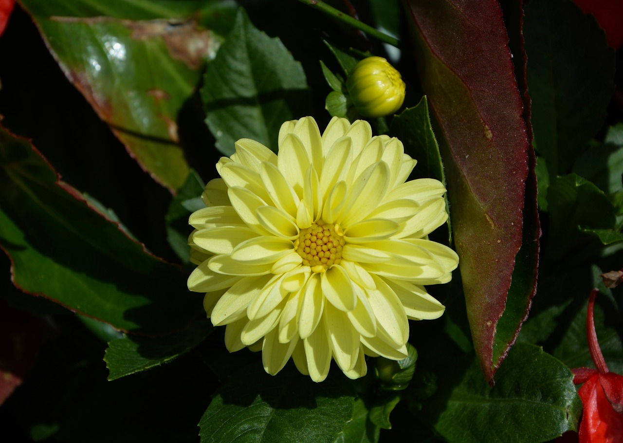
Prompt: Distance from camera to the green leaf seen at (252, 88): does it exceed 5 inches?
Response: Yes

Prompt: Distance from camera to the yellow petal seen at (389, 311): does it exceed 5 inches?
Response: Yes

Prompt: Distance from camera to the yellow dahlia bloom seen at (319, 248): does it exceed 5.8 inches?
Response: Yes

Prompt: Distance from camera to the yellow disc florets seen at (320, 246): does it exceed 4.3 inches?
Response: Yes

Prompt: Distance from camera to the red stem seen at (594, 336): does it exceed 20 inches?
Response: No

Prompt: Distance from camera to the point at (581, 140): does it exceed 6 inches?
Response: Yes

